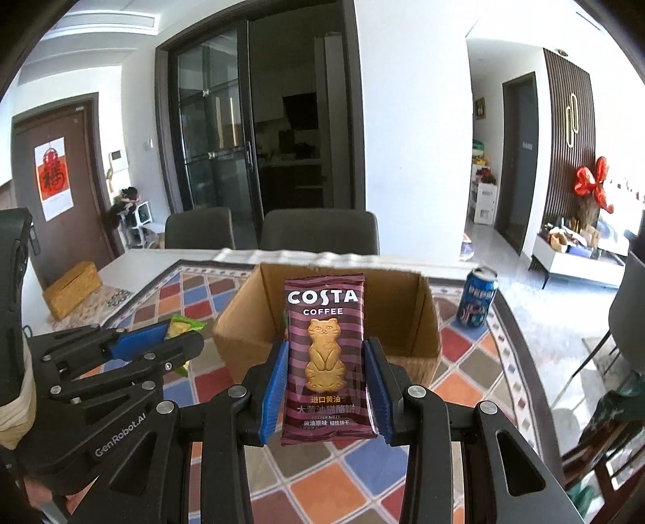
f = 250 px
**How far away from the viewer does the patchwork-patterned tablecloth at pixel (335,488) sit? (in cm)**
20.9 centimetres.

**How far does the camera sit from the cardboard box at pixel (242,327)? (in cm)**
30.3 centimetres.

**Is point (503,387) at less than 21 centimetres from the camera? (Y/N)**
N.

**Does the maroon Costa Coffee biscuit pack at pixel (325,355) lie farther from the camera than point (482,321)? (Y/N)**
N.

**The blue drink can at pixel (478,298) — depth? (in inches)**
14.7 inches.

